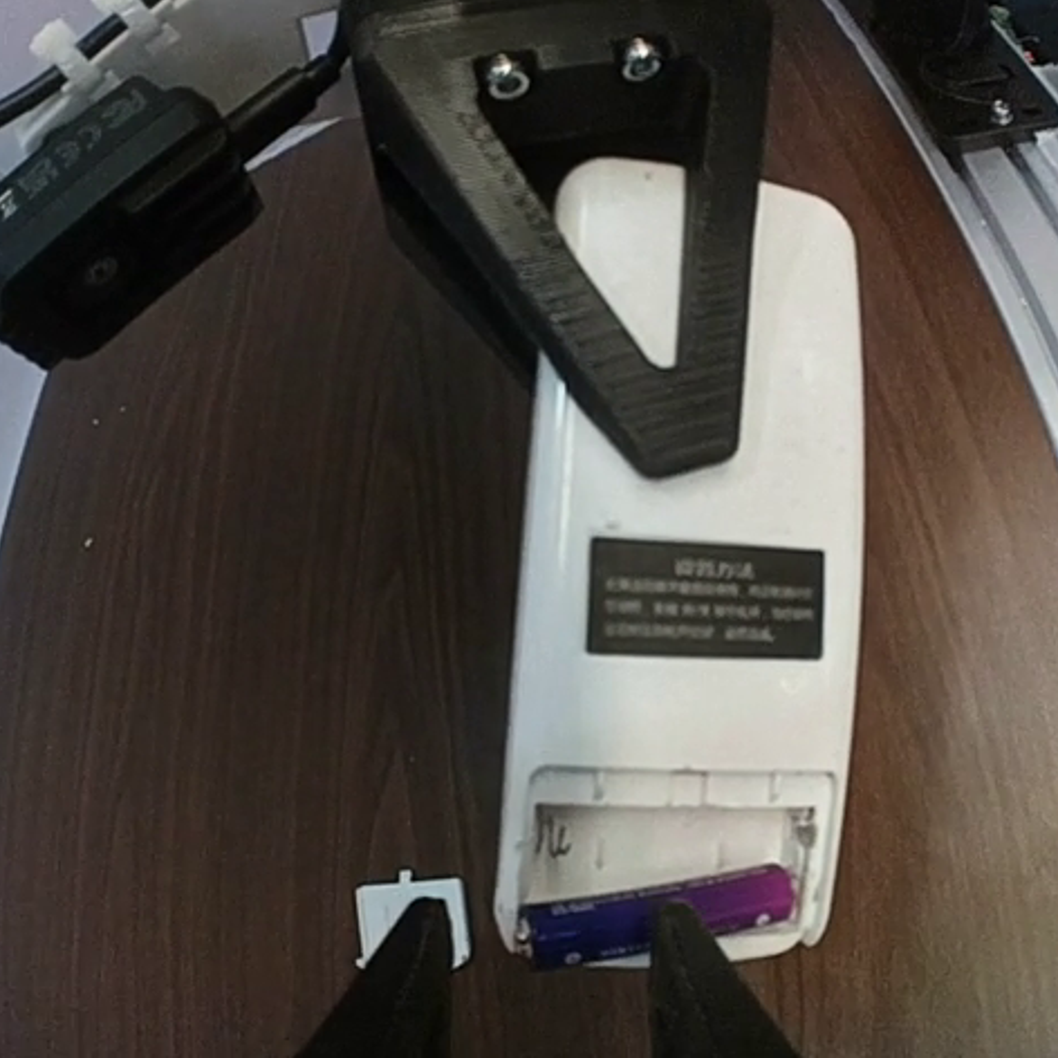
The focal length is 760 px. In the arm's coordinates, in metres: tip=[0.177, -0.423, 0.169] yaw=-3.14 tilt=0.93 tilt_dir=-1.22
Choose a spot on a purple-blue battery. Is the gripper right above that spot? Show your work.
Purple-blue battery: pixel (590, 929)
Spot straight below the gripper: (567, 930)
Offset right in the picture ≈ 0.003 m
Offset up in the picture ≈ 0.000 m
Picture right, in the arm's axes = (cos(yaw), sin(yaw)) = (cos(-3.14), sin(-3.14)) = (-1.000, -0.002)
Picture up, in the arm's axes = (-sin(yaw), cos(yaw)) = (0.002, -1.000)
Move = offset right * picture right + offset up * picture up = 0.003 * (-1.000, -0.002) + 0.000 * (0.002, -1.000) = (-0.003, 0.000) m
New position = tip + move = (0.177, -0.423) + (-0.003, 0.000) = (0.174, -0.423) m
Length of the move = sqrt((-0.003)^2 + 0.000^2) = 0.003 m
Lined up (within 0.02 m)? 0.003 < 0.02, so yes
